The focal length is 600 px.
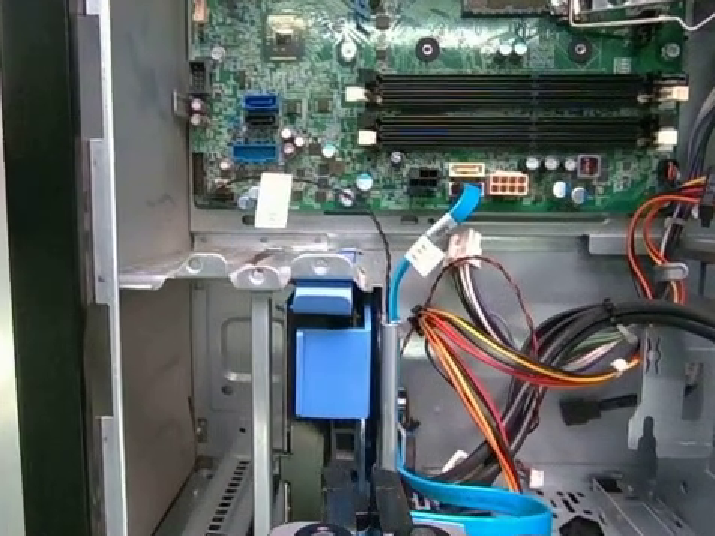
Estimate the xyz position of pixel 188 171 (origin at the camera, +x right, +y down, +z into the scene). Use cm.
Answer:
(-9.0, -5.1, 31.1)

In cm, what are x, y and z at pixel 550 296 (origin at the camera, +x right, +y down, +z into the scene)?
(10.4, 1.5, 32.5)

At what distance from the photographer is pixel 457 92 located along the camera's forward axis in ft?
0.976

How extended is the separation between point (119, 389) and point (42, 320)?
2.8 centimetres

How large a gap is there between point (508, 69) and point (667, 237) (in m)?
0.114

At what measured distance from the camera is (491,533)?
17.1 centimetres

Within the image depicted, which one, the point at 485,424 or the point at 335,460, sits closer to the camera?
the point at 335,460

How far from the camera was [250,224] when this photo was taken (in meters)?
0.317

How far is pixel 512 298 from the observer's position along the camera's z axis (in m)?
0.324

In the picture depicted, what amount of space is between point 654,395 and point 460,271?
10.5cm

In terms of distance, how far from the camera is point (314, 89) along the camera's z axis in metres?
0.302

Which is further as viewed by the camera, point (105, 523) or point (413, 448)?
point (413, 448)

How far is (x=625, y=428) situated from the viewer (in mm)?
336

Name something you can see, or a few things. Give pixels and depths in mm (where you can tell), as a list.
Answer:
- disk [331, 356]: 172 mm
- motherboard [448, 48]: 301 mm
- flat blue cable [470, 500]
- small white tag [275, 198]: 249 mm

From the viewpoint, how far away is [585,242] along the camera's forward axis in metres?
0.321

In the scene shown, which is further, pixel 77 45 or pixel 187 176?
pixel 187 176

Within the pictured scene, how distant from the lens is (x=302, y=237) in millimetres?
320

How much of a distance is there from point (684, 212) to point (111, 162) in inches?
10.36
